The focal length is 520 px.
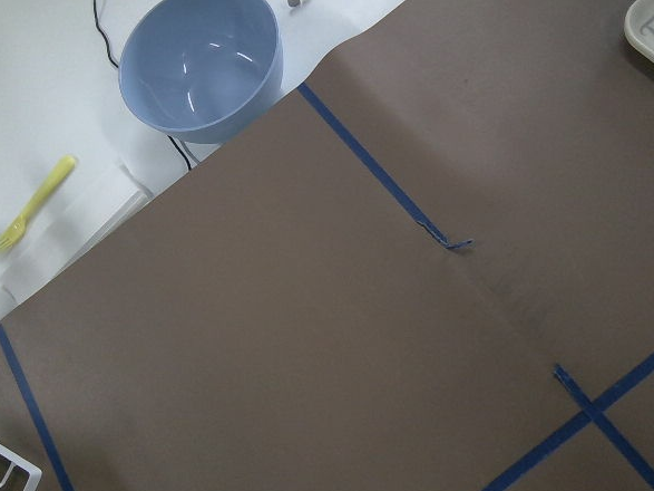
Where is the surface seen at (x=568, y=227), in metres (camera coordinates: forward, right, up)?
(0.434, 0.203, 0.015)

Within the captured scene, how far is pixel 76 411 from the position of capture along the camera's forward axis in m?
0.493

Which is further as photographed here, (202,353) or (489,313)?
(202,353)

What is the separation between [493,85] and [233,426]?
39.2 cm

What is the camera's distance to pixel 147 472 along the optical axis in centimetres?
45.8

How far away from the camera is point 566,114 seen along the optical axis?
0.463 metres

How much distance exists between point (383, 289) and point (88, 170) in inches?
18.16

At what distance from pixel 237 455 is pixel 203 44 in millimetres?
483

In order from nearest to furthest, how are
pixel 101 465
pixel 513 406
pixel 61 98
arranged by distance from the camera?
pixel 513 406
pixel 101 465
pixel 61 98

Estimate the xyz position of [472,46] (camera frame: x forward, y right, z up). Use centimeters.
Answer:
(50.6, 14.2, 19.4)

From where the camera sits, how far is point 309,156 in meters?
0.514

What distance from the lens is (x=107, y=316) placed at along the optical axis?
0.515 meters

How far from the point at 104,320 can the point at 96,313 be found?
0.042ft

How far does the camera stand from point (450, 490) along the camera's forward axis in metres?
0.397

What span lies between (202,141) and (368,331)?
299 mm

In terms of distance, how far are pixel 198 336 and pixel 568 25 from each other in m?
0.455

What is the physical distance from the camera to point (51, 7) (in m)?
0.812

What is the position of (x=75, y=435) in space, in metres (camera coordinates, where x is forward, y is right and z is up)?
(0.485, -0.236, -0.178)

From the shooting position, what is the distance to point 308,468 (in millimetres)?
427

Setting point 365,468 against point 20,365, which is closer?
point 365,468

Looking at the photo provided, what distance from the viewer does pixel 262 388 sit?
1.495 ft

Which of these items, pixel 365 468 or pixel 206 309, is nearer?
pixel 365 468

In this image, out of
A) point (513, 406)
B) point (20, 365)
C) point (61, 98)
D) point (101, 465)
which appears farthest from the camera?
point (61, 98)
